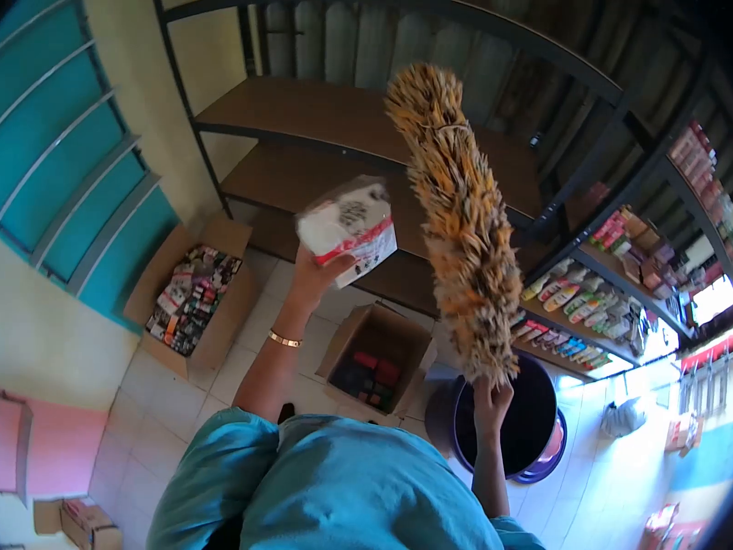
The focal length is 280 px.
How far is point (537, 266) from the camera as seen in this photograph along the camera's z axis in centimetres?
81.9

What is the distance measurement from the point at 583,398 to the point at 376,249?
186.8cm

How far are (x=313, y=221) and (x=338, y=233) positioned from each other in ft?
0.12

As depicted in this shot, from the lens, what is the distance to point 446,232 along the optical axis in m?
0.31

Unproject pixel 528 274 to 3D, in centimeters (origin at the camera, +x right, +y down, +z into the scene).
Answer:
(56.8, -0.6, 86.8)

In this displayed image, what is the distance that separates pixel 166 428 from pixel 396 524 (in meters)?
1.35

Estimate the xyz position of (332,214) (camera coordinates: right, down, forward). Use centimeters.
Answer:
(-3.8, -7.1, 32.2)

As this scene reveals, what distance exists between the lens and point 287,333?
360 mm

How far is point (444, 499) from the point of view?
0.19 m

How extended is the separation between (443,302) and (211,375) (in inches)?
48.34

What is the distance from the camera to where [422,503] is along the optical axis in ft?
0.61

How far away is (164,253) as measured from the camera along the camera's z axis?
3.726 ft

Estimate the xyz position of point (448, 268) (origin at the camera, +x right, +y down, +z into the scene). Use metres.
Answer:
(0.092, -0.007, 0.309)

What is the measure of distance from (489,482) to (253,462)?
0.34 meters

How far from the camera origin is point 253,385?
0.34 meters

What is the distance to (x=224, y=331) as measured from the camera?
1146 millimetres

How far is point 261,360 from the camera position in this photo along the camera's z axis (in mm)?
347
